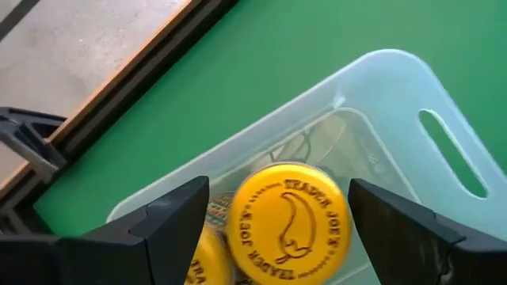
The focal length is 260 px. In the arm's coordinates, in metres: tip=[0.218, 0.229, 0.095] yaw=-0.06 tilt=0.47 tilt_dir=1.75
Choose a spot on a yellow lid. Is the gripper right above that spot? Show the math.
Yellow lid: pixel (289, 223)
Going straight down, the gripper lands at: (279, 189)
Error right in the image: about 0.005 m
Error up in the image: about -0.011 m
Image right, in the arm's axes = (cos(yaw), sin(yaw)) = (cos(-0.06), sin(-0.06)) = (0.998, -0.060)
Image up, in the arm's axes = (-sin(yaw), cos(yaw)) = (0.060, 0.998)
Move = error right * image right + error up * image up = 0.005 * (0.998, -0.060) + (-0.011) * (0.060, 0.998) = (0.004, -0.011) m
New position = tip + move = (0.218, 0.229) + (0.004, -0.011) = (0.222, 0.218) m
Length of the move = sqrt(0.004^2 + (-0.011)^2) = 0.012 m
Lined up (within 0.02 m)? 0.012 < 0.02, so yes
